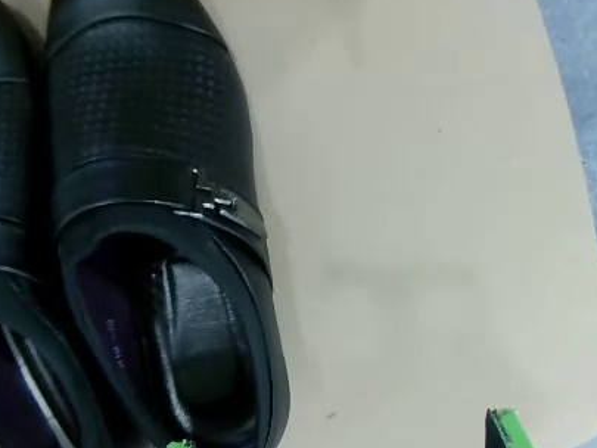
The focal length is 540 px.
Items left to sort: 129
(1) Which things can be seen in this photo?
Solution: Two black shoes, a plain beige surface, and green-tipped gripper fingers at the bottom edge are in view.
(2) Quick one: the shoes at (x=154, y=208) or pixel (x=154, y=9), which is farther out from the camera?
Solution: pixel (x=154, y=9)
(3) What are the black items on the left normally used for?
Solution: They are worn on the feet to cover and protect them when walking.
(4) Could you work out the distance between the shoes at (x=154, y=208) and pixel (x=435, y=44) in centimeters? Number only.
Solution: 15.4
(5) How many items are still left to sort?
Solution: 129 items
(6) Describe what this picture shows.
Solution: Seen from above, black shoes, one with a metal buckle on its strap, sit at the left of a pale beige surface, with green gripper tips at the bottom edge.
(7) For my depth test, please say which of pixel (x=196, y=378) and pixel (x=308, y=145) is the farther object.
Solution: pixel (x=308, y=145)
